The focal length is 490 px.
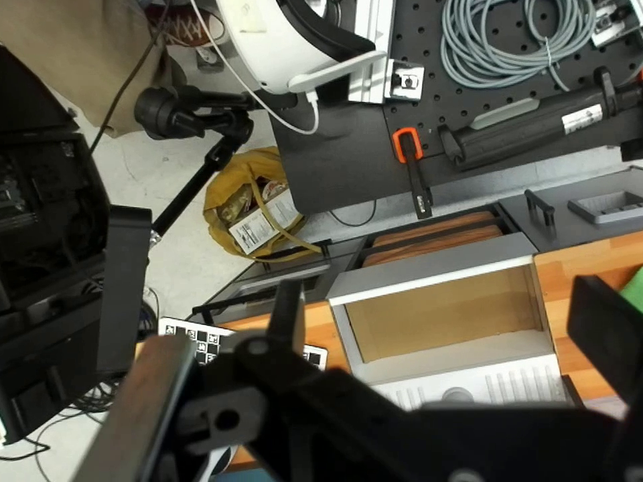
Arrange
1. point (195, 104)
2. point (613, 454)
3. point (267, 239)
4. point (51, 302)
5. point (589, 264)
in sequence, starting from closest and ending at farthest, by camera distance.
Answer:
point (613, 454), point (195, 104), point (589, 264), point (267, 239), point (51, 302)

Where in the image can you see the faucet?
(459, 395)

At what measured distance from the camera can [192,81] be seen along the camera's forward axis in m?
1.457

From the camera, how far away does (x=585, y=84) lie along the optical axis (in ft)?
1.790

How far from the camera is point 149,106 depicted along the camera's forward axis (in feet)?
1.428

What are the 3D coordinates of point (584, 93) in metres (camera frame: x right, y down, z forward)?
(0.291, -0.164, 0.525)

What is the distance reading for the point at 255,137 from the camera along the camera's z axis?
1.415 m

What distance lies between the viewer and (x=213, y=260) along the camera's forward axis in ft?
5.045

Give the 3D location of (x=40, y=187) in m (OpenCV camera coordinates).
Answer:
(-0.750, -0.143, 1.376)

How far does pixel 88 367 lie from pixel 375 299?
0.909 meters

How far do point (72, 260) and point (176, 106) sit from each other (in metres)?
1.136

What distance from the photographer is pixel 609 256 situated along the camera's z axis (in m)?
0.677

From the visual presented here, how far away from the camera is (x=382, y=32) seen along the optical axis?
567 millimetres

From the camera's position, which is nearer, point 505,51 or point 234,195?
point 505,51

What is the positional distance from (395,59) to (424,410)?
578mm

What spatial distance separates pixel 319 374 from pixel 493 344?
2.669 feet

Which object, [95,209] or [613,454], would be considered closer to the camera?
[613,454]

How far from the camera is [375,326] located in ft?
2.987
